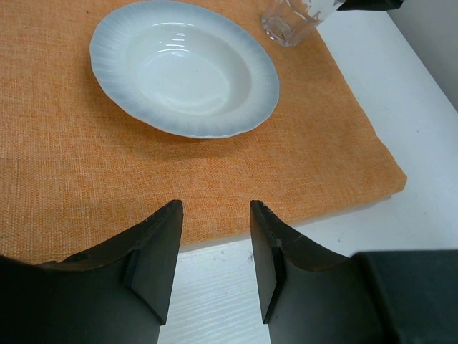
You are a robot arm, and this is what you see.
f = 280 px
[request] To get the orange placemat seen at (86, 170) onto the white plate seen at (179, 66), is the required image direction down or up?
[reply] up
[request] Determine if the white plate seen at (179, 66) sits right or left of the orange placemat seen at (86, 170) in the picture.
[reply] right
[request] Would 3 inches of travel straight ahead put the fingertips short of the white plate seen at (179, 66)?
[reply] yes
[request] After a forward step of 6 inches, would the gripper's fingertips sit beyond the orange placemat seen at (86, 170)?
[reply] yes
